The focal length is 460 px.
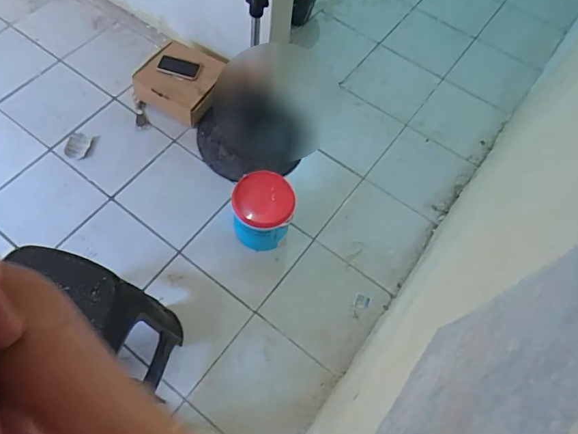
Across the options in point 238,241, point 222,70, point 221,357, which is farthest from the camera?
point 222,70

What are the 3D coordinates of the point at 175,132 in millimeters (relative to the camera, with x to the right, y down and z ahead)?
(-386, -288, 1531)

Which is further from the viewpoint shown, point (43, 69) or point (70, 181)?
point (43, 69)

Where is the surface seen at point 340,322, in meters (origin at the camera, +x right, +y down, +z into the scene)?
(0.148, 0.306, 1.337)

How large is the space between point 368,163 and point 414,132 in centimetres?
22.0

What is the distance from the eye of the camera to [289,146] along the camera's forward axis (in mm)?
1559

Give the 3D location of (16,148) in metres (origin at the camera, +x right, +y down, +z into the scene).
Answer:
(-0.911, -0.228, 1.475)

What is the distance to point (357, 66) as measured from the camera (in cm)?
172.8

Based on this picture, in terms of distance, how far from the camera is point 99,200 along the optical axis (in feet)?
4.678

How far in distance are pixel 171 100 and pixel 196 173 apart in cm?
26.4

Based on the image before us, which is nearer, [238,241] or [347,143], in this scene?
[238,241]

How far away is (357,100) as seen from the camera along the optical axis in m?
1.682

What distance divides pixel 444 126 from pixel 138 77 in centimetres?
109.7

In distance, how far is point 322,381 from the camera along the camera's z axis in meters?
1.261

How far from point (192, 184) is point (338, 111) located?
1.914 feet

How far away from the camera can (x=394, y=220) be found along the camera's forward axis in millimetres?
1523

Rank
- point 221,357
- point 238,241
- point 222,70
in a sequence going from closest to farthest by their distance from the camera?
point 221,357, point 238,241, point 222,70

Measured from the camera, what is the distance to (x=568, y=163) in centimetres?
147.9

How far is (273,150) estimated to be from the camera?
1544mm

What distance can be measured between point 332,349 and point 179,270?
19.68 inches

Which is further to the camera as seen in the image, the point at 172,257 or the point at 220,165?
the point at 220,165

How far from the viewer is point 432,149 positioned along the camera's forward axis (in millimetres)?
1630

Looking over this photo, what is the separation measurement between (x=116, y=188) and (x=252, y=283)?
538 millimetres
